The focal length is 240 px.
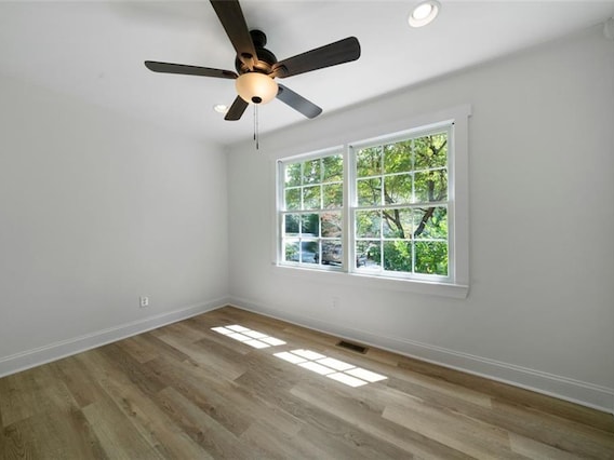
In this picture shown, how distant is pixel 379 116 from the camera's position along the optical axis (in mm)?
2511

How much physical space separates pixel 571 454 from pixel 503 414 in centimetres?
30

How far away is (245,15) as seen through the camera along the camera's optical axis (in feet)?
4.76

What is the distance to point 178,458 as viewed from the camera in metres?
1.27

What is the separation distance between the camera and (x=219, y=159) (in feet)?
12.1

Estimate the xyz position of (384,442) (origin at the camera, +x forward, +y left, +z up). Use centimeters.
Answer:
(143, -44, -123)

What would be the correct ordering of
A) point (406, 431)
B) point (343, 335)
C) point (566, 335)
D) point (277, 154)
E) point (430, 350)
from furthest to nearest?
point (277, 154), point (343, 335), point (430, 350), point (566, 335), point (406, 431)

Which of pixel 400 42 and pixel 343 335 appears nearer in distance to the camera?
pixel 400 42

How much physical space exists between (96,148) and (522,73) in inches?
152

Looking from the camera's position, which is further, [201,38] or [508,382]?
[508,382]

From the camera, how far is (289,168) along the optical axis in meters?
3.32

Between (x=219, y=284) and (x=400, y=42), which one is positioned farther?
(x=219, y=284)

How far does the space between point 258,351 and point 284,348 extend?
0.26 m

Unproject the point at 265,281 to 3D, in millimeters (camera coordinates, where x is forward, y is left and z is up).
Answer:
(3386, 610, -725)

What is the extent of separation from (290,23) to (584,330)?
2.85 metres

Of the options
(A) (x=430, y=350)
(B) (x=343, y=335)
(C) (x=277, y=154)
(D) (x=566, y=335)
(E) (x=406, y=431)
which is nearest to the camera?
(E) (x=406, y=431)

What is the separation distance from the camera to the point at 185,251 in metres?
3.23

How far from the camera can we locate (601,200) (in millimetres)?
1743

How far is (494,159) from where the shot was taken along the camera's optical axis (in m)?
2.04

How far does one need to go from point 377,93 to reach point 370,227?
1326 mm

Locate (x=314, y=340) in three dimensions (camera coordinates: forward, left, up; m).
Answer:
(2.63, -0.06, -1.20)

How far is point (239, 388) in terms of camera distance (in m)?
1.83

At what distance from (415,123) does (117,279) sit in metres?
3.48
